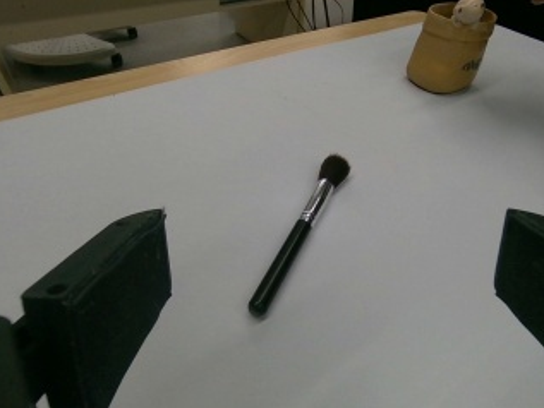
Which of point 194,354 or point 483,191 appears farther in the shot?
point 483,191

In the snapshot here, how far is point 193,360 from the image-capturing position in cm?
19.9

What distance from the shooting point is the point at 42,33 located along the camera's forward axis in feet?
4.071

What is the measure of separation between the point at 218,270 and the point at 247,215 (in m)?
0.052

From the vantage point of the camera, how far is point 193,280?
23.6cm

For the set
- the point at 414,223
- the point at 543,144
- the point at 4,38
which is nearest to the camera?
the point at 414,223

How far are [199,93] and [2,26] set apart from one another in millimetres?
1142

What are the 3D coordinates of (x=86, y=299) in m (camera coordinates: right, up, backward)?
(-0.030, -0.016, -0.063)

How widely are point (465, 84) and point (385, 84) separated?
9.1 cm

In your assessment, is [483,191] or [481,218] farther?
[483,191]

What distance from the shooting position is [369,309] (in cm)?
22.1

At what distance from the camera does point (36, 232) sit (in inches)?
10.39

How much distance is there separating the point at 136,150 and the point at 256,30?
183.7 cm

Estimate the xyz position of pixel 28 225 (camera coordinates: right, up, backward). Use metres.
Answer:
(-0.169, -0.015, -0.268)

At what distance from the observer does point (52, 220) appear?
272mm

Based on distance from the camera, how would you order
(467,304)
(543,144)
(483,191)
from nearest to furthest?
(467,304) → (483,191) → (543,144)

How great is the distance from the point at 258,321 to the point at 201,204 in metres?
0.106

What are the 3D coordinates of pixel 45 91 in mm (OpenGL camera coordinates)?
(-261, 130, -444)

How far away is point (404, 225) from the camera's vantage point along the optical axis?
27.0cm

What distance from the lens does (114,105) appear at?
15.18 inches

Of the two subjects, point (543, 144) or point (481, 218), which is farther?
point (543, 144)

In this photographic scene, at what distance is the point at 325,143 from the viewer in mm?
343
